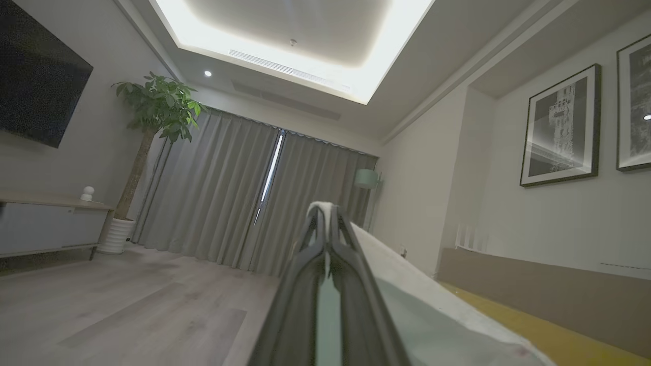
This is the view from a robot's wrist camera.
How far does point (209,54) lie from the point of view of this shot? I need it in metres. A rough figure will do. Point (209,54) sits about 2.7 meters away.
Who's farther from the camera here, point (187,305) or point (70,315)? That's point (187,305).
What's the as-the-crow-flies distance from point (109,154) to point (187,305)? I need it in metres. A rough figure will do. About 1.8 meters apart.
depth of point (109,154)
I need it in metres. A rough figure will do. Somewhere near 2.4 meters.
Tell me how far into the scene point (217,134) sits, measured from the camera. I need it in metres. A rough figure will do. Roughly 3.5 meters.
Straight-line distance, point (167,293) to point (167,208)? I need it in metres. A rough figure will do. Roughly 1.7 meters.
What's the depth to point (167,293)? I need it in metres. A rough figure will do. It's about 1.9 meters away.
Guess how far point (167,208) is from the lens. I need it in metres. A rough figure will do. Approximately 3.2 meters.
